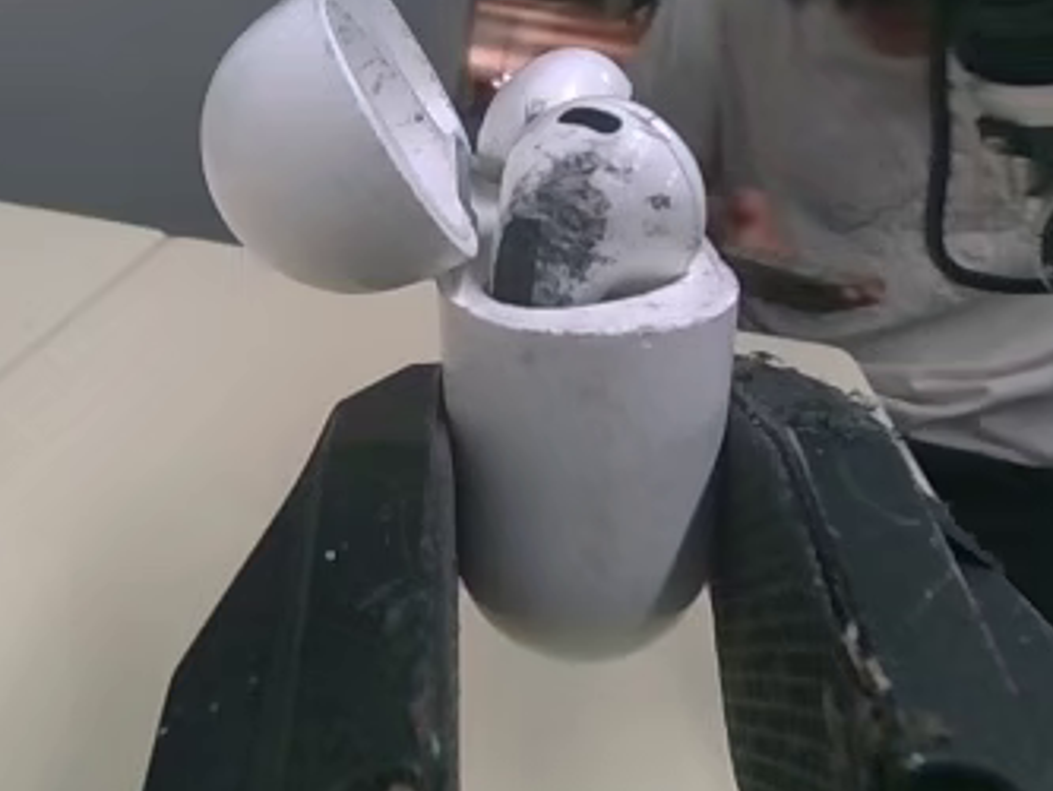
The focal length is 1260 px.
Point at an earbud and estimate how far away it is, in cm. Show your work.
Pixel: (605, 194)
Edge pixels: (498, 202), (703, 202)
Size in pixels = 703 - 498 = 205 px
Physical size ≈ 1.3 cm
Depth = focal length · physical size / size in pixels = 1260 · 1.3 / 205 = 8.0 cm
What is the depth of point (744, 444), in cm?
8.0
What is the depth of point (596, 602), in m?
0.082
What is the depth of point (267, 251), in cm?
8.3
